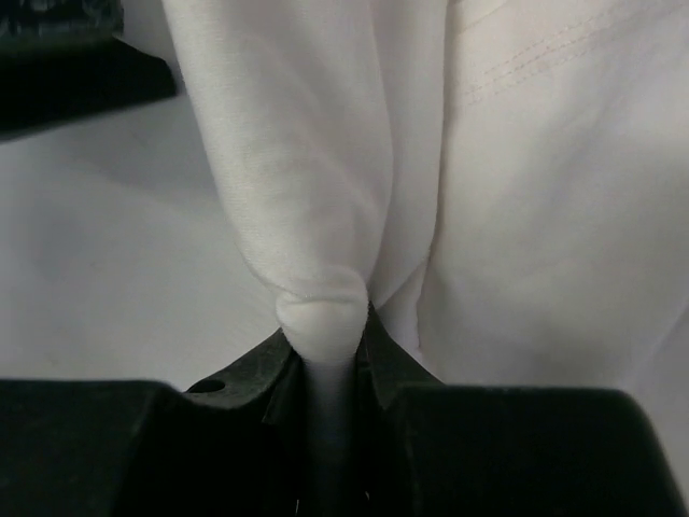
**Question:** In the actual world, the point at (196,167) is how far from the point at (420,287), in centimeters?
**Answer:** About 10.4 centimeters.

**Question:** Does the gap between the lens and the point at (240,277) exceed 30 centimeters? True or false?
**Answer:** False.

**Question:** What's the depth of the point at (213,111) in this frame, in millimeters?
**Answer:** About 99 millimeters.

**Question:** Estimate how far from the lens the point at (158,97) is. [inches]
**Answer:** About 6.6 inches.

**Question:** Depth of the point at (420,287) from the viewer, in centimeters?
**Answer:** About 15.1 centimeters.

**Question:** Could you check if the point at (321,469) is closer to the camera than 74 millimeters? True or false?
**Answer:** False.

